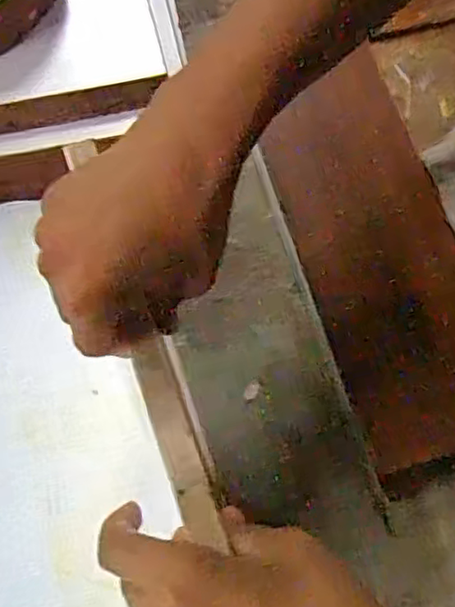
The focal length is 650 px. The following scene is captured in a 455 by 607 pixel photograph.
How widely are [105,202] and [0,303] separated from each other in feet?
0.638

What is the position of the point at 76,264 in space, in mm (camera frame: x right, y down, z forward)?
(-72, -19, 311)

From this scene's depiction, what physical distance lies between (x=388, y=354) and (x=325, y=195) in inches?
5.14

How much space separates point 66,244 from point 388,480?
27.6 cm

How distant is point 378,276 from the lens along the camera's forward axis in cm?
47.8

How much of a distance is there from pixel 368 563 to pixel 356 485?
0.163 feet

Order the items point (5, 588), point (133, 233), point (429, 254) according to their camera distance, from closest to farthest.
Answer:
point (133, 233) < point (5, 588) < point (429, 254)

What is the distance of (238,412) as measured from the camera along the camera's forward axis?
0.456 meters

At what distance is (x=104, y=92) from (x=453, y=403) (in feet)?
1.099

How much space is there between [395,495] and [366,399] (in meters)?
0.067

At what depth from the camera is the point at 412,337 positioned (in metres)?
0.464

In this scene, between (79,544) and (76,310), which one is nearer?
(76,310)

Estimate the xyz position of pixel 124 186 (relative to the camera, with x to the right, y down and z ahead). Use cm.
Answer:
(-4.7, -5.4, 29.9)

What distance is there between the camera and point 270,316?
47.6cm

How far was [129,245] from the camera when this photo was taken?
312 millimetres

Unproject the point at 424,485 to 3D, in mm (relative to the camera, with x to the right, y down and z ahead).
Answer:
(135, 125, 443)

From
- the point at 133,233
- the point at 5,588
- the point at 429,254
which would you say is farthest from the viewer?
the point at 429,254

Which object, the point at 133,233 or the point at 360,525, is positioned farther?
the point at 360,525

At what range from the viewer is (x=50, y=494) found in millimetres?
444

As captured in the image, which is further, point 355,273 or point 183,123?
point 355,273

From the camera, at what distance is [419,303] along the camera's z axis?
468 mm

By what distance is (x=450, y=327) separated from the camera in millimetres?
459

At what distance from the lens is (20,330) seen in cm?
46.0
